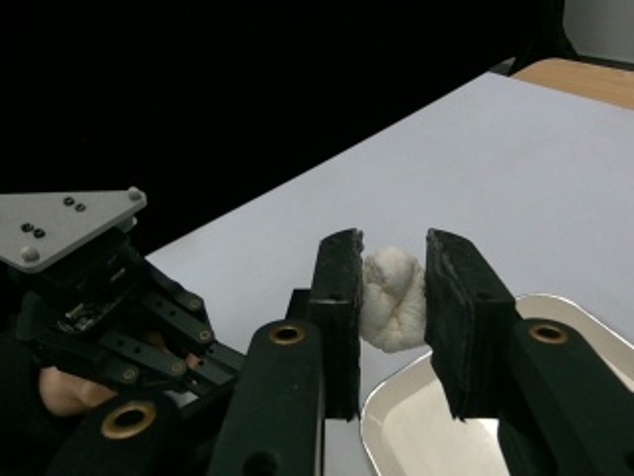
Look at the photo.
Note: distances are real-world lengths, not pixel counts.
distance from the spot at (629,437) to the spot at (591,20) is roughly one hundred forty-three centimetres
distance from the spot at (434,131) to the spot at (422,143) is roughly three centimetres
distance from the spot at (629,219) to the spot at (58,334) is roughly thirty-seven centimetres
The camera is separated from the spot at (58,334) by twenty-two centimetres.
